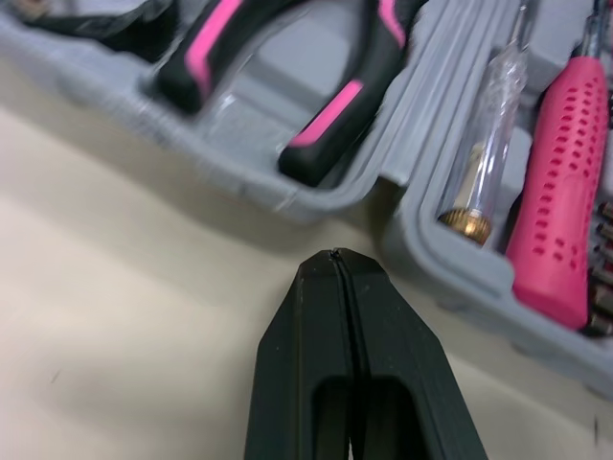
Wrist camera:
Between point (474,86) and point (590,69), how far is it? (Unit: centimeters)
5.5 centimeters
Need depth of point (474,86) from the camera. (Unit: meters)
0.111 meters
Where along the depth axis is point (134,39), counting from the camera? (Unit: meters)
0.094 meters
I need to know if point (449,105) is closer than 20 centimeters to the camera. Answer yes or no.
yes
